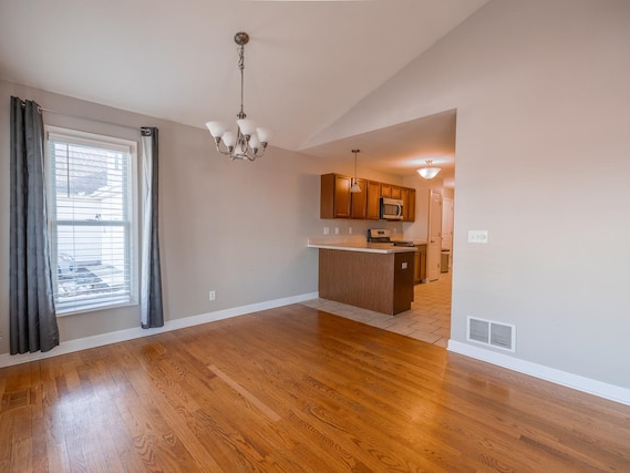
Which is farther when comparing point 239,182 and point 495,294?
point 239,182

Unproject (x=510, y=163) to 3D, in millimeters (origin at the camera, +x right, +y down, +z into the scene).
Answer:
(1778, -665, 2774)

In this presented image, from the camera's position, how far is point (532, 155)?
2663 mm

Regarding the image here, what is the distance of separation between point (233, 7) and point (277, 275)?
3.38m

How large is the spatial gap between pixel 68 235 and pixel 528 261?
4319 mm

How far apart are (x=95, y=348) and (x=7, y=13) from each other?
288 centimetres

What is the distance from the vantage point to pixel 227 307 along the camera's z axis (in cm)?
410

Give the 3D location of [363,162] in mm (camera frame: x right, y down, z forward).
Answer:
(924, -1420, 5752)

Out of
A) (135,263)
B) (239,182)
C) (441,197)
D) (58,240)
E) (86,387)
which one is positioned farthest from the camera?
(441,197)

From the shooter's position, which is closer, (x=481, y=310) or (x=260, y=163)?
(x=481, y=310)

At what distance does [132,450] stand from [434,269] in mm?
7047

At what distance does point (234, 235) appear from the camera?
412 cm

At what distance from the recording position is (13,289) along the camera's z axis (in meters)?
2.51

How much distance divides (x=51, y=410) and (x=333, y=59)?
3815mm

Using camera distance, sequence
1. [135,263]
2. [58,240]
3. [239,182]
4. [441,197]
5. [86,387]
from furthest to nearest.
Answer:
[441,197]
[239,182]
[135,263]
[58,240]
[86,387]

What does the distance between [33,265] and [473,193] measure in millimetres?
4122

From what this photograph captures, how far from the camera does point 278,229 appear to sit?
4688 millimetres

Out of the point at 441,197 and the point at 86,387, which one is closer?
the point at 86,387

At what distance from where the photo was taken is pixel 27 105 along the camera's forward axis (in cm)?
254

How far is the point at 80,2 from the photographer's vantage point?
2.10m

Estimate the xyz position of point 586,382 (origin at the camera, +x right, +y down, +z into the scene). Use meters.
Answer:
(2.15, 1.16, 2.44)

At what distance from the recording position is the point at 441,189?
26.7 feet

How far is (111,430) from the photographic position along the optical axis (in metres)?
1.83
